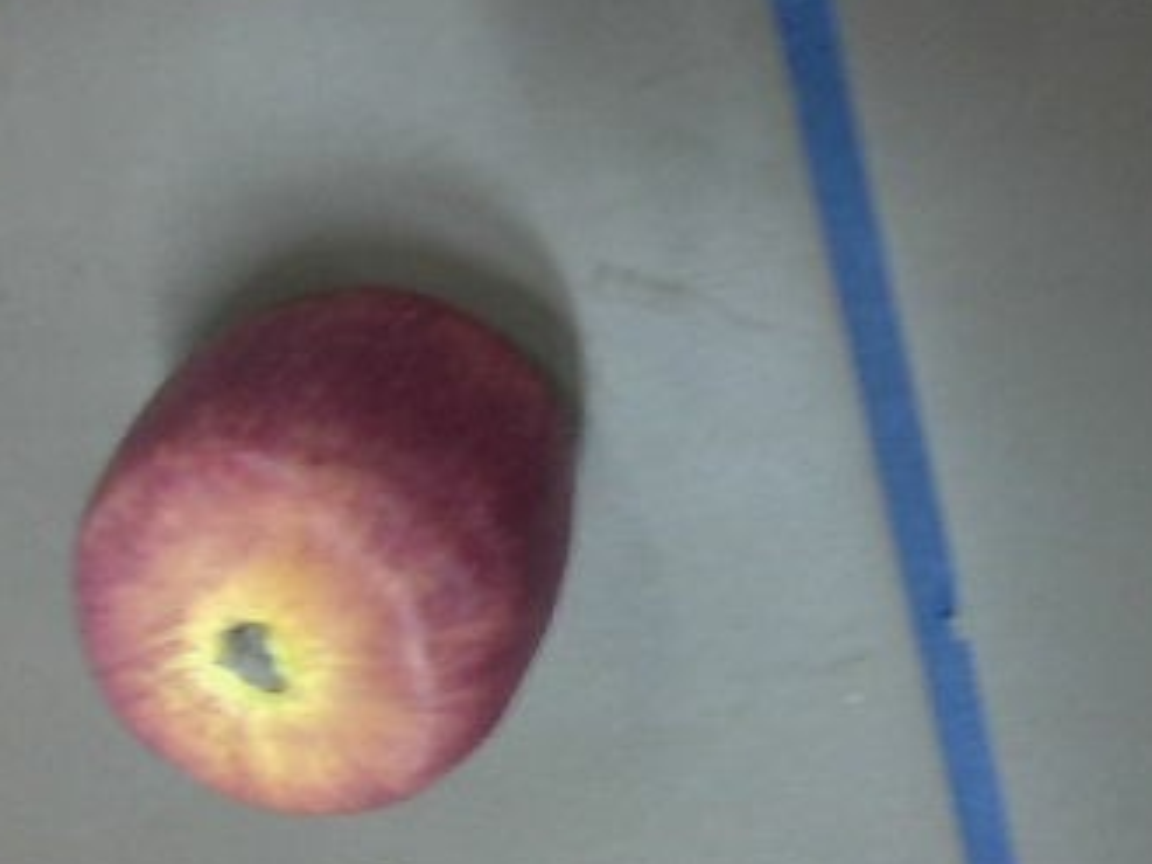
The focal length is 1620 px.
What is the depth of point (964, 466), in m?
0.295
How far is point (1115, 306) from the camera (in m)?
0.283
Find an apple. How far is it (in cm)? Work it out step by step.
Location: (320, 536)
Opposite edges: (201, 782), (455, 310)
Span in pixels = √((455 − 201)² + (782 − 310)²) = 536 px
Actual span ≈ 8.3 cm
Distance = focal length × actual span ÷ span in pixels = 1620 × 8.3 ÷ 536 = 25.1 cm
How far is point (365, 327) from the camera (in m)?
0.260
